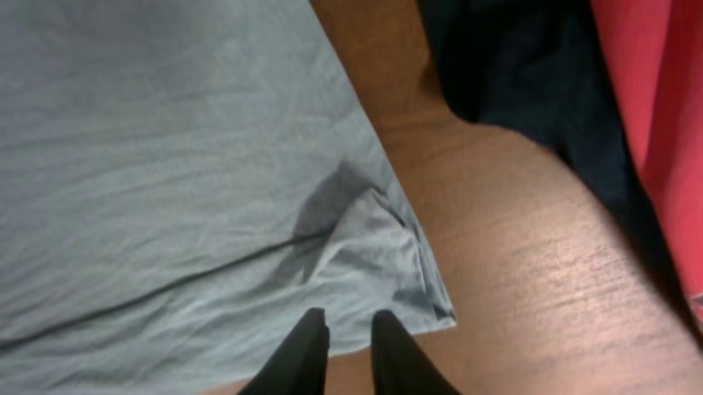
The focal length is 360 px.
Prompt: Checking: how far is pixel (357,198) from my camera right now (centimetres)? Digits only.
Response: 24.7

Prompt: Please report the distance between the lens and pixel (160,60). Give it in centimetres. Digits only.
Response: 23.7

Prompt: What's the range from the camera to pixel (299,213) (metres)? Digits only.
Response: 0.255

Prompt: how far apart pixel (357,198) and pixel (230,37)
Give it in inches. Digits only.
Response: 5.3

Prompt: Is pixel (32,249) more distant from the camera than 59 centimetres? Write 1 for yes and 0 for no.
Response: 0

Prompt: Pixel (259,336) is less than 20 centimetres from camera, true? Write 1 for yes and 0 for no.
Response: 0

